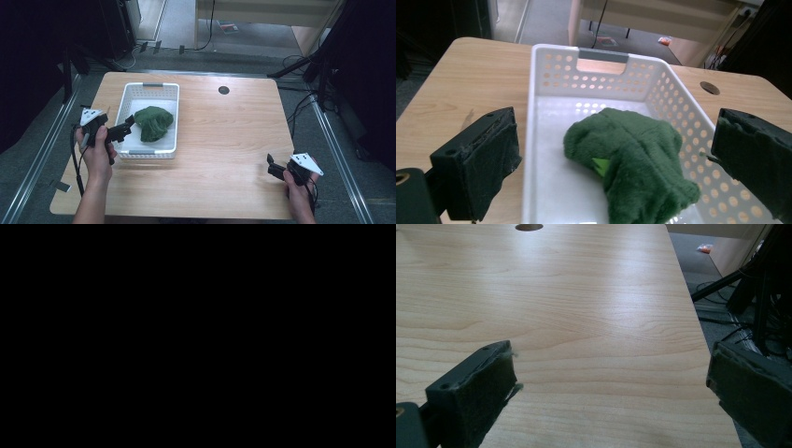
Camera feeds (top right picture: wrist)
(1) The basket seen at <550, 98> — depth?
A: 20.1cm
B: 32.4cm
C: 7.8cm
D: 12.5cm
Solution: B: 32.4cm
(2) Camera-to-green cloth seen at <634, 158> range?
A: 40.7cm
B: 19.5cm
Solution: B: 19.5cm
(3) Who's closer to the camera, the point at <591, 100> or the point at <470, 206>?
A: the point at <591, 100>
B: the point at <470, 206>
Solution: B: the point at <470, 206>
